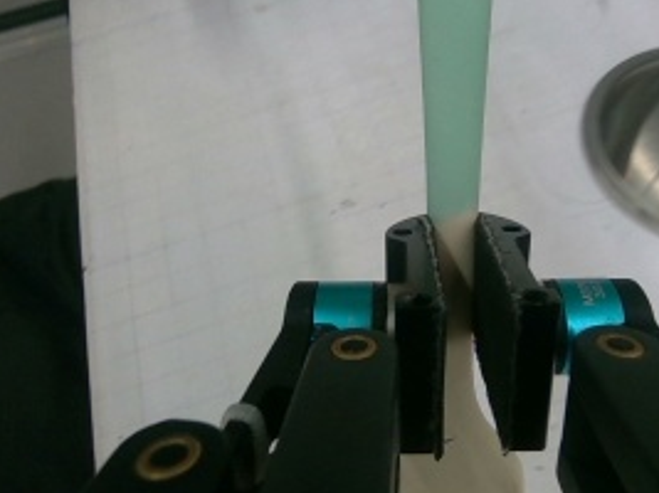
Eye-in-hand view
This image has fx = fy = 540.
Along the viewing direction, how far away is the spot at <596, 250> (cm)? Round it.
It's 28 centimeters away.
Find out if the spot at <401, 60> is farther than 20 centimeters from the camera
Yes
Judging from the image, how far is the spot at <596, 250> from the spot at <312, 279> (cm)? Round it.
The distance is about 16 centimeters.
